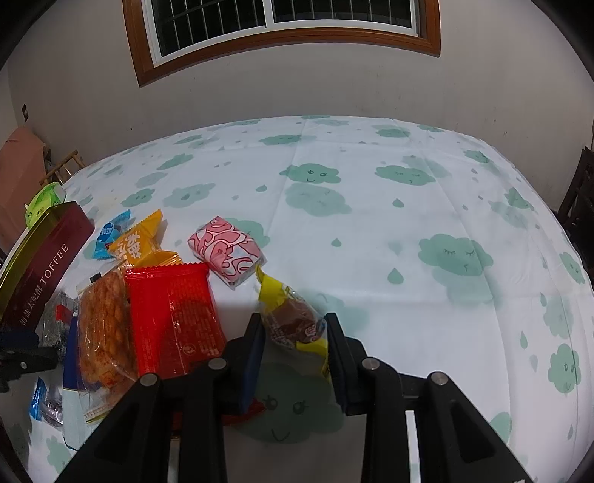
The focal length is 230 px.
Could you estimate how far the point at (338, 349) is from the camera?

8.5 centimeters

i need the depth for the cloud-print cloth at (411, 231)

17.4 centimeters

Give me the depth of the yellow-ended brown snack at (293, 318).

10.1 centimeters

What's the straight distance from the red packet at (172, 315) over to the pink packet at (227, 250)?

5.3 centimeters

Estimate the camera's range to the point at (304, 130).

35.8 centimeters

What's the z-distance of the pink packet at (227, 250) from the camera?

14.3 centimeters

